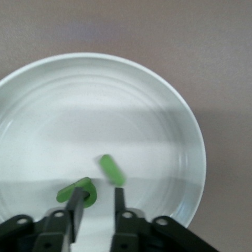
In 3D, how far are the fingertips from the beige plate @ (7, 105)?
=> 10.5cm.
